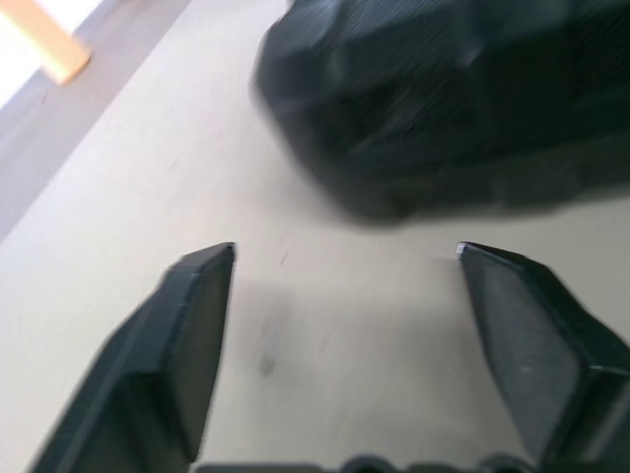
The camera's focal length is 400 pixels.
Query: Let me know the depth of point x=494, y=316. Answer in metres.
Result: 0.082 m.
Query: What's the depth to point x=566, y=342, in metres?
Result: 0.062 m.
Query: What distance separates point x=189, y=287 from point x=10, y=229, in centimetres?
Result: 24.9 cm.
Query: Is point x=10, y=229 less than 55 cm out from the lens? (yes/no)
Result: Yes.
